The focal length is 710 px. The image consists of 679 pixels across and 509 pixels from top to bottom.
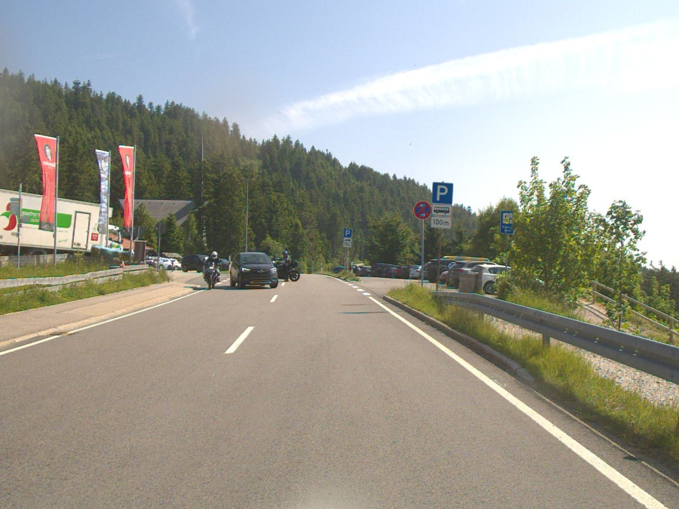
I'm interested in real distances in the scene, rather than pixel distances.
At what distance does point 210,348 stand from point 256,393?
381cm

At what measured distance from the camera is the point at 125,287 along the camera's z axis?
27.4 metres

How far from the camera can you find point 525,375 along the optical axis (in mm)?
9080

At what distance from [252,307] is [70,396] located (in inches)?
521

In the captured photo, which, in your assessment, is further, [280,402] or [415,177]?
[415,177]

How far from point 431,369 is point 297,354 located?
7.62 feet

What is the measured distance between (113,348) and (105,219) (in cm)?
3073

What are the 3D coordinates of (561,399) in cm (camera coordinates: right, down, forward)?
(240, 149, 761)

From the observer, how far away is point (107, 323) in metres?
15.8

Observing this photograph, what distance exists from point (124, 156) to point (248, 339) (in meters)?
22.2

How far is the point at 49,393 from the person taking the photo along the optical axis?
7837mm

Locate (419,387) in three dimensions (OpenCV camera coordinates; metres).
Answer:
(0.94, 1.48, 8.24)

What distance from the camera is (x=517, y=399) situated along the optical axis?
7567 millimetres

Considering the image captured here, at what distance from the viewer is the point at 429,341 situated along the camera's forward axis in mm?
12578

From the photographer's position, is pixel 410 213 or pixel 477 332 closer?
pixel 477 332

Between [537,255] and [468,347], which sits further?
[537,255]

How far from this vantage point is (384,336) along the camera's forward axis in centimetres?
1327

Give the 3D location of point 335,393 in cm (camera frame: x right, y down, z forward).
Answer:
(-4, 147, 782)

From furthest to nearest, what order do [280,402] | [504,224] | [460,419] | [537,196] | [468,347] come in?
[504,224] > [537,196] > [468,347] > [280,402] > [460,419]

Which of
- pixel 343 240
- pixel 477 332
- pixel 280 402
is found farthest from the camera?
pixel 343 240

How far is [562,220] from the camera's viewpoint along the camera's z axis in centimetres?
2211

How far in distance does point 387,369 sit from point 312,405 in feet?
8.06

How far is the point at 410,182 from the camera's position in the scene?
76.5ft
